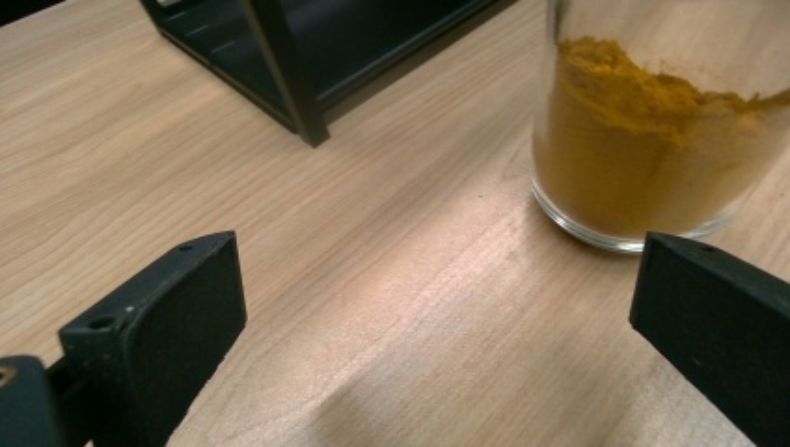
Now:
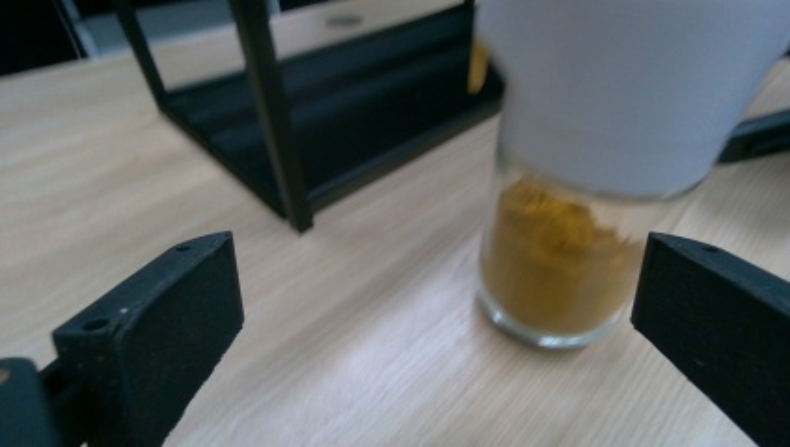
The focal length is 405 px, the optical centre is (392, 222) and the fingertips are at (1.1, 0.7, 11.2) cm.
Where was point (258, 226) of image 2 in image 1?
[267, 143]
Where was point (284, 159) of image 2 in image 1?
[280, 69]
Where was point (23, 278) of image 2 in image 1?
[33, 220]
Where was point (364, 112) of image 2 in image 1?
[378, 2]
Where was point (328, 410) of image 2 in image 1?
[354, 343]
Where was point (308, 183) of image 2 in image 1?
[316, 89]
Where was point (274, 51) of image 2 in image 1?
out of view
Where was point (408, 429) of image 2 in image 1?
[452, 361]
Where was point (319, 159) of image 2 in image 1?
[329, 61]
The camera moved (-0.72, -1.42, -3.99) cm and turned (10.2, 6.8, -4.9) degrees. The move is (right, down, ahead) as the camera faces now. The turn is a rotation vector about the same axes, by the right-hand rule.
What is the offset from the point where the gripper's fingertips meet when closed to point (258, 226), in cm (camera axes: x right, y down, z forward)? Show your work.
Match in image 1: (267, 143)
Lens distortion: small
With the camera's turn undone = (267, 143) rotated by (-10.2, -6.8, 4.9) degrees = (220, 202)
Shift in x = 220 - 258 = -38 px
Pixels from centre = 220 - 392 = -172 px
Depth = (focal length * move right - pixels from centre * move ahead) / shift = (405 * (-0.72) - (-172) * (-3.99)) / (-38) = (-291.6 - 686.28) / (-38) = -977.88 / (-38) = 25.7 cm
Right of the camera = (x - centre x) * depth / focal length = (258 - 392) * 25.7 / 405 = -8.5 cm
Down from the camera = (y - centre y) * depth / focal length = (226 - 222) * 25.7 / 405 = 0.3 cm
Offset = (right, down, depth) - fingertips = (-8.5, 0.3, 25.7) - (1.1, 0.7, 11.2) = (-9.6, -0.4, 14.5) cm
Between the fingers? no
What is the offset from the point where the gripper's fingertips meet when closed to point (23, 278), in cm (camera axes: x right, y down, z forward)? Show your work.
Match in image 1: (33, 220)
Lens distortion: small
With the camera's turn undone = (33, 220) rotated by (-10.2, -6.8, 4.9) degrees = (-69, 260)
Shift in x = -69 - 23 = -92 px
Pixels from centre = -69 - 392 = -461 px
Depth = (focal length * move right - pixels from centre * move ahead) / shift = (405 * (-0.72) - (-461) * (-3.99)) / (-92) = (-291.6 - 1839.39) / (-92) = -2130.99 / (-92) = 23.2 cm
Right of the camera ~ -21.4 cm
Down from the camera ~ 3.2 cm
Offset = (right, down, depth) - fingertips = (-21.4, 3.2, 23.2) - (1.1, 0.7, 11.2) = (-22.5, 2.5, 12.0) cm
Between the fingers? no
